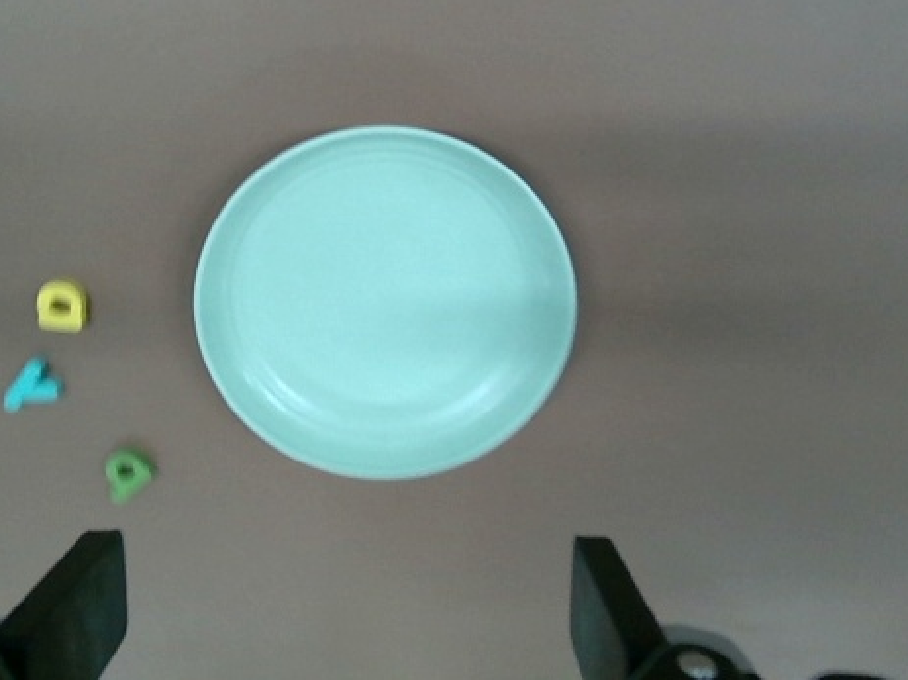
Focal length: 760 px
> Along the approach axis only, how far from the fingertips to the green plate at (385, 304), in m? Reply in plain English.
Roughly 0.255 metres ahead of the tips.
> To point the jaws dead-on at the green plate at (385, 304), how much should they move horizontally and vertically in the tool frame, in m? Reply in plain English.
Move 0.003 metres right and 0.016 metres up to align with the green plate at (385, 304).
